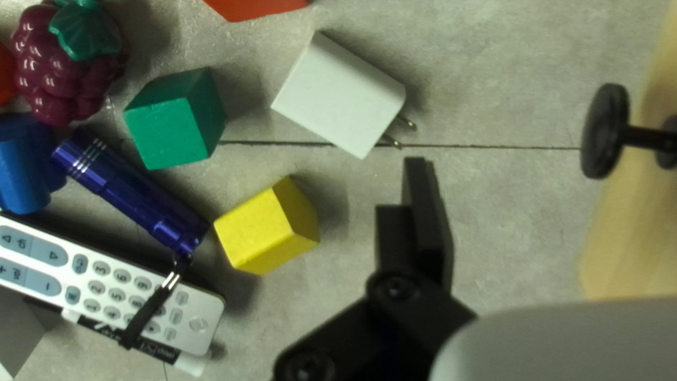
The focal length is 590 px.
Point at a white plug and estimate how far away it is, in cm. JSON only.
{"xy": [339, 97], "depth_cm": 27.6}
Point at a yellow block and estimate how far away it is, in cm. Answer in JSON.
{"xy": [269, 228], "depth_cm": 29.8}
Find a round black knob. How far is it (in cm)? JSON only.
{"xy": [610, 133], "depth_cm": 17.5}
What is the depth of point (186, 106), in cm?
26.3
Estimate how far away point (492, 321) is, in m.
0.080
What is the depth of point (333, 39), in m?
0.288
